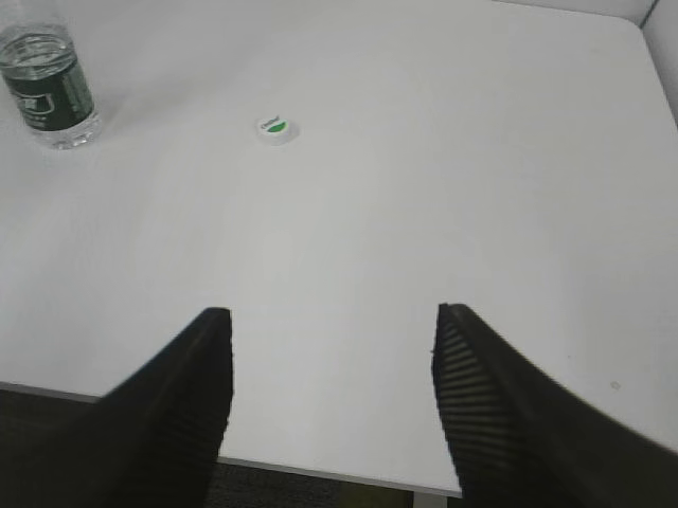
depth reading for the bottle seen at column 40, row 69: 40.0 cm
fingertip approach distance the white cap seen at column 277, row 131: 36.8 cm
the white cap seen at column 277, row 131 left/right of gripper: left
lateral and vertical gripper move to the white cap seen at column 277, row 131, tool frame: left by 4.7 cm; down by 3.5 cm
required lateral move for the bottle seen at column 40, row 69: left
